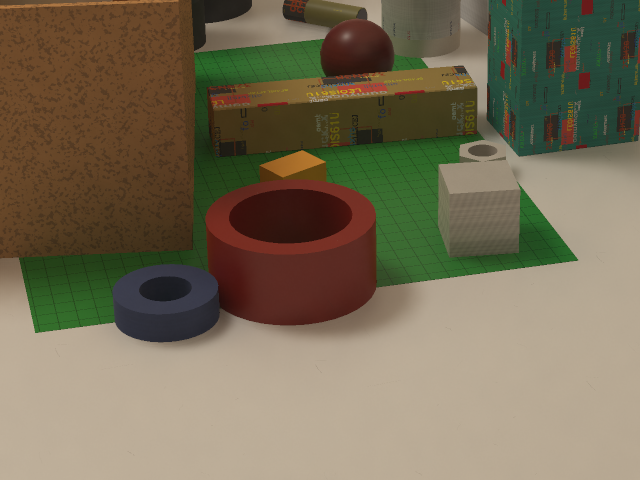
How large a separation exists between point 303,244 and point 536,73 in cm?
27.9

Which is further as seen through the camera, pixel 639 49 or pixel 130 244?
pixel 639 49

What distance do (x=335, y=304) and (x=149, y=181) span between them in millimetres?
155

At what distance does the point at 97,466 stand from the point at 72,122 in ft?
0.88

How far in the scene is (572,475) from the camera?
1026 mm

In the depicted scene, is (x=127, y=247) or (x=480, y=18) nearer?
(x=127, y=247)

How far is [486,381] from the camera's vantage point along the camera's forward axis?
1113 mm

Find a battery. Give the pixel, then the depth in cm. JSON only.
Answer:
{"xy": [321, 12], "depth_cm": 161.4}

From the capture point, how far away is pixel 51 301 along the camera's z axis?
1.21m

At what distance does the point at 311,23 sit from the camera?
162.7cm

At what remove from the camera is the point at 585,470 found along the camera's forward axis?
103.0cm

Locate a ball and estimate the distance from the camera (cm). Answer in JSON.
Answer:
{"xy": [356, 49], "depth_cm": 146.0}

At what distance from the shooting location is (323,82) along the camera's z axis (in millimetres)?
1419

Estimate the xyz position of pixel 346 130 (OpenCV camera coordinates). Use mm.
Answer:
(19, -79, 1403)

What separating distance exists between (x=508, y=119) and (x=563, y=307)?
24.3 cm

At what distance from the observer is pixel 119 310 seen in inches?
45.97

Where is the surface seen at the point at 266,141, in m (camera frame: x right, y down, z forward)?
(-0.038, -0.070, 1.397)

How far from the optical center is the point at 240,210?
4.010 feet
